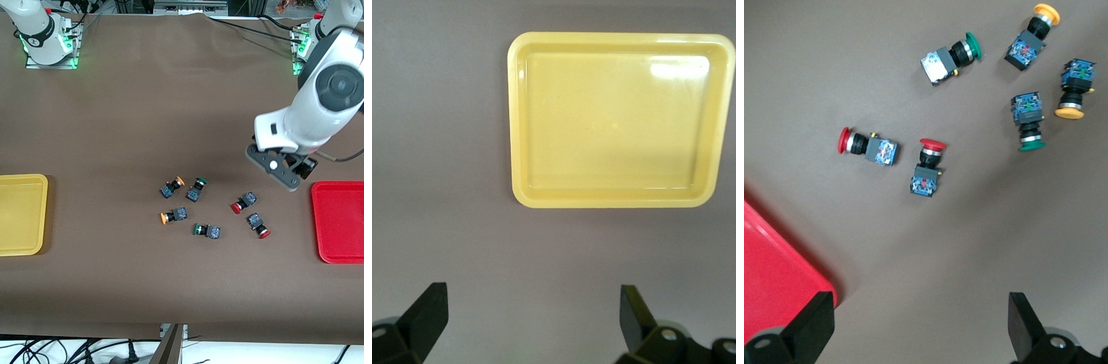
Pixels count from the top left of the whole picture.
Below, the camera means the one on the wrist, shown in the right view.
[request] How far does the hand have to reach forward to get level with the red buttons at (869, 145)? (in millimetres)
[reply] 247 mm
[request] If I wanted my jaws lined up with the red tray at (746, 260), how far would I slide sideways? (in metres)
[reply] 0.284 m to the left
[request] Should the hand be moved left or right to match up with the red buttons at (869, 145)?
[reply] left
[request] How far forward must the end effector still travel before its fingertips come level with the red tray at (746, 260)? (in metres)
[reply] 0.274 m
